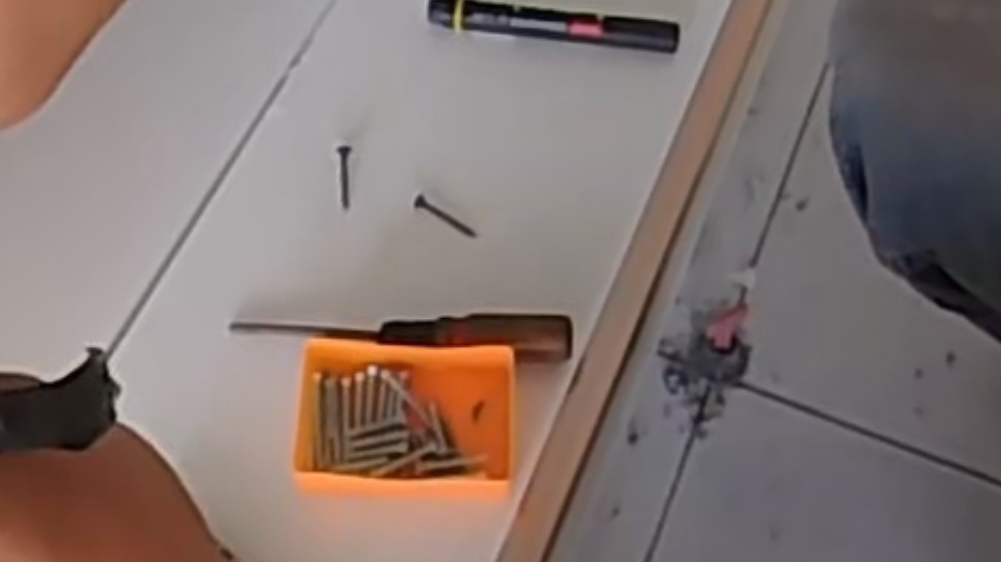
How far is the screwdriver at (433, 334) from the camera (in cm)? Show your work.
Edge pixels: (235, 334), (572, 334)
Physical size across the view ≈ 15.3 cm
Size in the image = 572 - 235 = 337 px
Focal length ≈ 1400 px
Depth = focal length * physical size / size in the image = 1400 * 15.3 / 337 = 63.6 cm
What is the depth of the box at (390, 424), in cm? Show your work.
Edge pixels: (296, 414), (516, 414)
Physical size across the view ≈ 9.7 cm
Size in the image = 516 - 296 = 220 px
Depth = focal length * physical size / size in the image = 1400 * 9.7 / 220 = 61.7 cm
